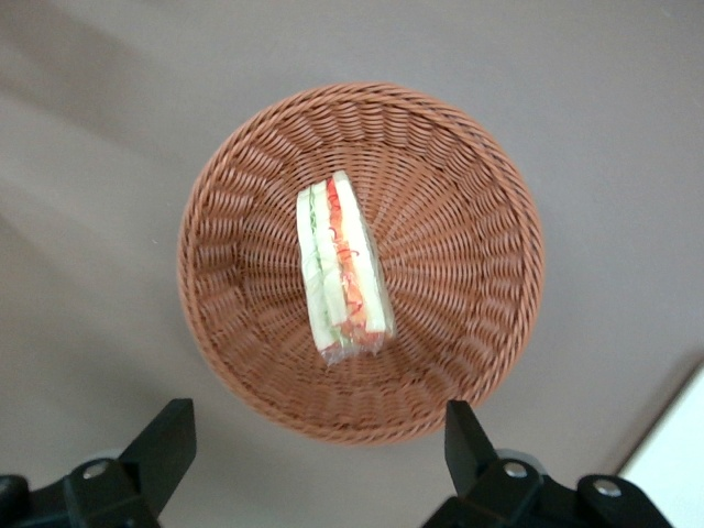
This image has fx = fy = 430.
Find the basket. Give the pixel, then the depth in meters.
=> (463,253), 0.374 m
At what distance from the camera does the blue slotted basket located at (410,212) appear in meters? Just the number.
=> blue slotted basket not visible
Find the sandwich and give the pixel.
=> (344,270)
